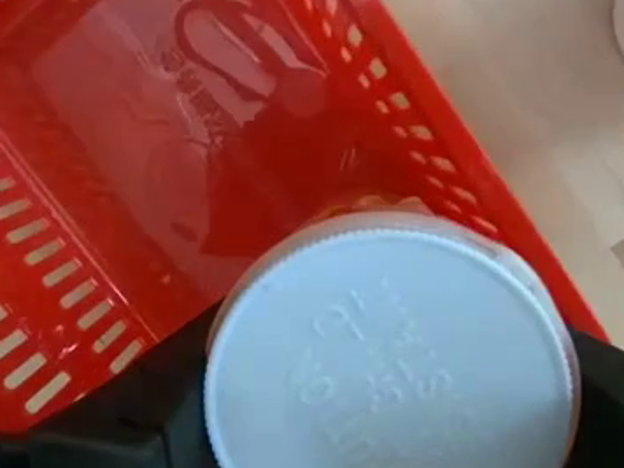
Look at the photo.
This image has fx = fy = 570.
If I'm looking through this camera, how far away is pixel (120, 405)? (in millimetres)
About 65 mm from the camera.
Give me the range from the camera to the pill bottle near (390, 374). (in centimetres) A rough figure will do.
Roughly 7 cm.
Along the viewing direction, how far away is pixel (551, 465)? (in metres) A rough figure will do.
Depth: 0.07 m.
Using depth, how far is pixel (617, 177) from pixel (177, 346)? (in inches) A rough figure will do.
roughly 5 in
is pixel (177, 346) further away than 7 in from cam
no
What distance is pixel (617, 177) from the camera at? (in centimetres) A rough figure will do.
Somewhere near 14 cm.
